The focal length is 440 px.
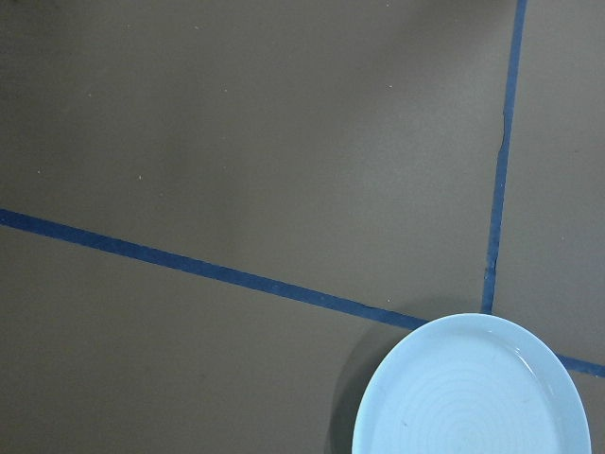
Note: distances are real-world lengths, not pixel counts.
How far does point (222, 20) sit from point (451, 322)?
0.288 meters

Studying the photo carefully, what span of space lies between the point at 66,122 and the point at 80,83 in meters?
0.030

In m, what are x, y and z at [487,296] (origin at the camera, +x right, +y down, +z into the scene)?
(0.148, 0.054, 0.352)

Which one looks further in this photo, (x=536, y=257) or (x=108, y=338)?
(x=536, y=257)

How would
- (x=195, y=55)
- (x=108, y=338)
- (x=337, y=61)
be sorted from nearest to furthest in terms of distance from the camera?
1. (x=108, y=338)
2. (x=195, y=55)
3. (x=337, y=61)

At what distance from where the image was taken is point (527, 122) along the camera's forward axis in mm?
393

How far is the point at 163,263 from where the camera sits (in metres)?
0.298

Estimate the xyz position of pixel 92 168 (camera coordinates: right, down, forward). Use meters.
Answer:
(-0.143, -0.041, 0.299)

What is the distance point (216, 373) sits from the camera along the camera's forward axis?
29.3 cm

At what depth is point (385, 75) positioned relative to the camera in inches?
14.47

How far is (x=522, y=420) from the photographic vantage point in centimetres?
33.1

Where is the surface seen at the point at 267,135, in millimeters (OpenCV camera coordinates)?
(-26, -71, 333)

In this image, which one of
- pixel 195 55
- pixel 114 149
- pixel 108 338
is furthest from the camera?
pixel 195 55

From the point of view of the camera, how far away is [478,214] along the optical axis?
14.37 inches

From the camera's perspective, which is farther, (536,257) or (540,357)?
(536,257)

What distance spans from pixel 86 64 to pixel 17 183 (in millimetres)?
96

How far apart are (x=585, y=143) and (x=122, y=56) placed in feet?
1.328

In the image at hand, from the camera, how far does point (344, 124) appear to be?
0.350 m

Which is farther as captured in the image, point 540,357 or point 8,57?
point 540,357

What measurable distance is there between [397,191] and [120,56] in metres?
0.231

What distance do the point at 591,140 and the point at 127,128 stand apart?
0.404 metres

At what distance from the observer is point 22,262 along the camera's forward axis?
0.279 meters

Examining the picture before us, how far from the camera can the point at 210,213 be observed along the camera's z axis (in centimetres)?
31.2
